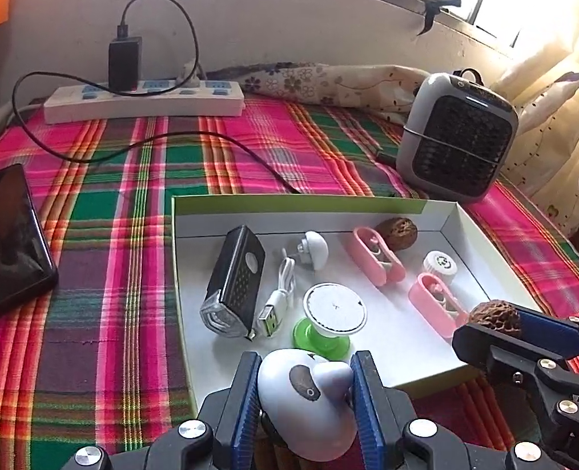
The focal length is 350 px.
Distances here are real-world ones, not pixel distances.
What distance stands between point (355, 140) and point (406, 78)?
0.520ft

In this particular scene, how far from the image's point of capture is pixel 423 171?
0.351 meters

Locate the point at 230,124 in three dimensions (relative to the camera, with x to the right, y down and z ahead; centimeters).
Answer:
(-6.9, -13.0, 39.5)

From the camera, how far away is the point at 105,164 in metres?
0.291

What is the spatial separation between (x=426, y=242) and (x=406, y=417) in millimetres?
236

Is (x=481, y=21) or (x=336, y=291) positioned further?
(x=481, y=21)

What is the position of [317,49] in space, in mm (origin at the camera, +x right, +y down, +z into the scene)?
(41, -298, 508)

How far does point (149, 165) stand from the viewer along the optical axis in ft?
0.993

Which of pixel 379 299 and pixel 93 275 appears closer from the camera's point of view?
pixel 93 275

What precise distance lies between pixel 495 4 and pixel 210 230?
70.4 centimetres

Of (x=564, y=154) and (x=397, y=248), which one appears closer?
(x=397, y=248)

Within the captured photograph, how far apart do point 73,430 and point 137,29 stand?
0.503 m

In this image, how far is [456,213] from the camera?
0.958 ft

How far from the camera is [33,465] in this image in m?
0.105

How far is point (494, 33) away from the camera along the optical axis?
1.798 feet

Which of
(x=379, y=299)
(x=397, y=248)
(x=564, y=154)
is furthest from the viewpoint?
(x=564, y=154)

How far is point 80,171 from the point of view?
0.278 metres

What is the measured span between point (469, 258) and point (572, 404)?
21.5 cm

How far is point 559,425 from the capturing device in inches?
2.78

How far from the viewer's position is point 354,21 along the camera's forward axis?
488mm

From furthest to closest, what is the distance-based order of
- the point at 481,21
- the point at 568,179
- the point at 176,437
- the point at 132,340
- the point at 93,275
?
1. the point at 568,179
2. the point at 481,21
3. the point at 93,275
4. the point at 132,340
5. the point at 176,437

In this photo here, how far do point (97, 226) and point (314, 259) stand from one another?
0.520 ft

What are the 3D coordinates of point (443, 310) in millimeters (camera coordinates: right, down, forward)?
(101, 48, 211)
